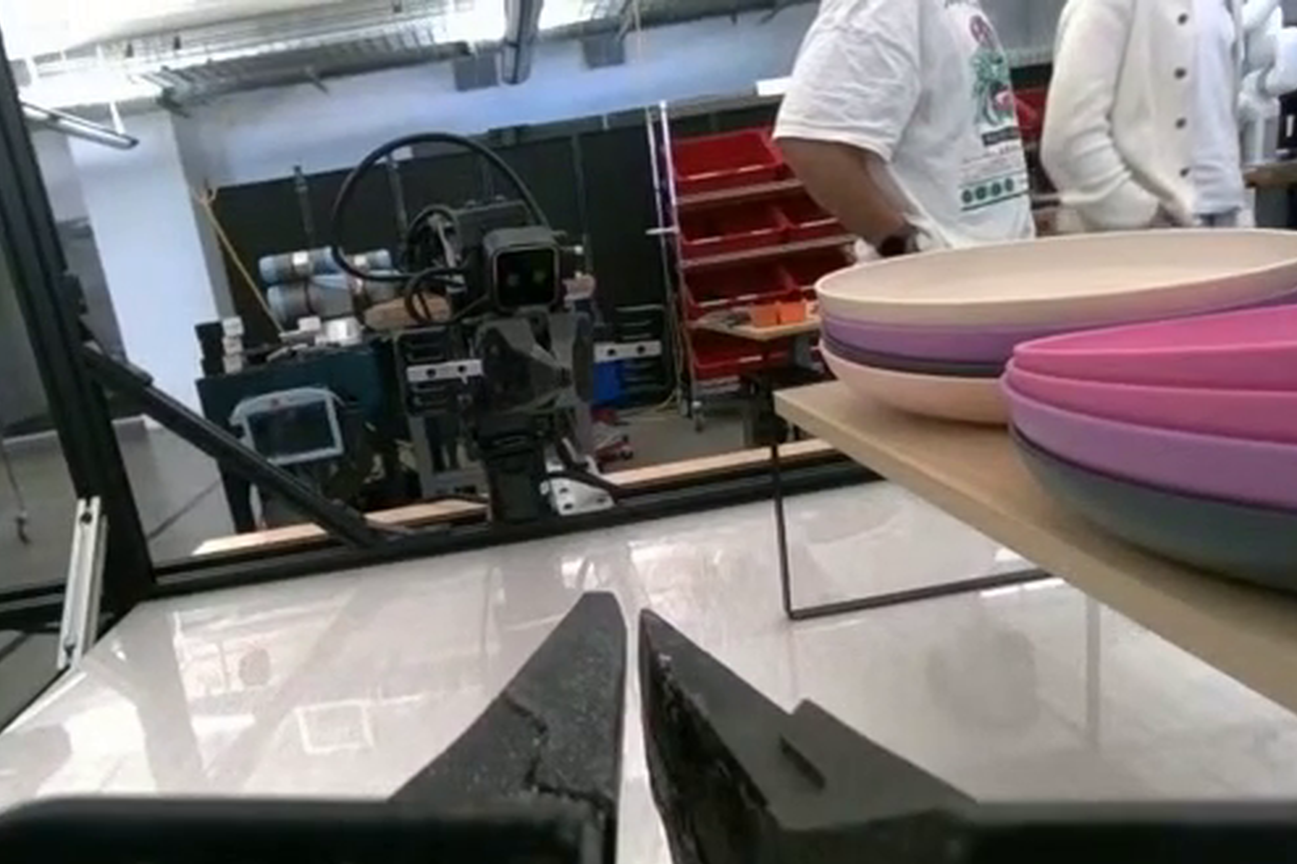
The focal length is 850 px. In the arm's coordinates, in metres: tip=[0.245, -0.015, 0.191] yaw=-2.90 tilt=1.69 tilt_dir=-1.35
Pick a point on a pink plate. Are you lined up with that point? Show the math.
Pink plate: pixel (1188, 355)
Spot straight below the gripper: below the image
Error right in the image ≈ 0.123 m
Error up in the image ≈ 0.068 m
Image right, in the arm's axes = (cos(yaw), sin(yaw)) = (cos(-2.90), sin(-2.90)) = (-0.971, -0.239)
Image up, in the arm's axes = (-sin(yaw), cos(yaw)) = (0.239, -0.971)
Move = error right × image right + error up × image up = 0.123 × (-0.971, -0.239) + 0.068 × (0.239, -0.971) = (-0.103, -0.095) m
Target = tip + move = (0.245, -0.015) + (-0.103, -0.095) = (0.142, -0.110) m
Distance to move = √((-0.103)² + (-0.095)²) = 0.140 m
Lined up (within 0.02 m)? 0.140 ≥ 0.02, so no
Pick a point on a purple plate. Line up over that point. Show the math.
Purple plate: pixel (1245, 471)
Spot straight below the gripper: below the image
Error right in the image ≈ 0.131 m
Error up in the image ≈ 0.063 m
Image right, in the arm's axes = (cos(yaw), sin(yaw)) = (cos(-2.90), sin(-2.90)) = (-0.971, -0.239)
Image up, in the arm's axes = (-sin(yaw), cos(yaw)) = (0.239, -0.971)
Move = error right × image right + error up × image up = 0.131 × (-0.971, -0.239) + 0.063 × (0.239, -0.971) = (-0.112, -0.092) m
Target = tip + move = (0.245, -0.015) + (-0.112, -0.092) = (0.133, -0.107) m
Distance to move = √((-0.112)² + (-0.092)²) = 0.145 m
Lined up to begin with (within 0.02 m)? 0.145 ≥ 0.02, so no
